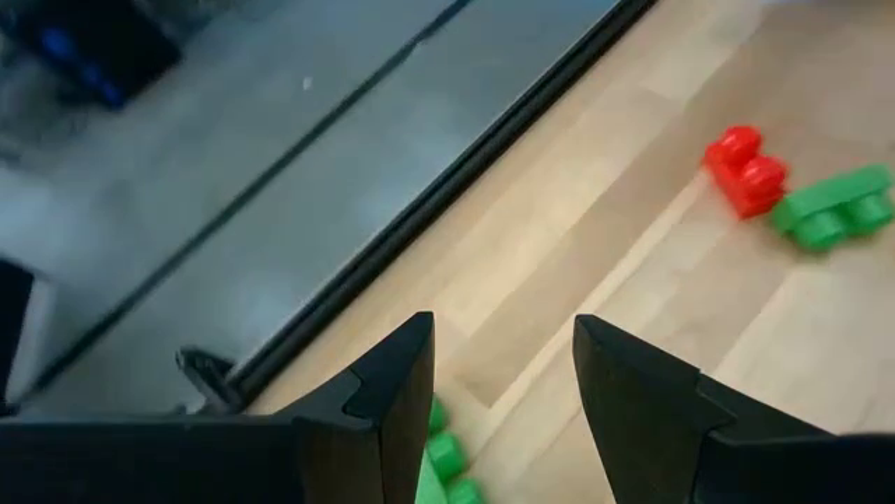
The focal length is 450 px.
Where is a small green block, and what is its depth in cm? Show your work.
Position in the image: (841, 207)
Edge pixels: (825, 181), (845, 236)
Apparent size = sqrt((845 - 825)^2 + (236 - 181)^2) = 59 px
Real size ≈ 4.0 cm
Distance from the camera = focal length * real size / apparent size = 450 * 4.0 / 59 = 30.5 cm
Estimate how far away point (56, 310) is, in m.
1.762
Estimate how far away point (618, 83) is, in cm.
43.4
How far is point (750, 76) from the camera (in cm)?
40.2
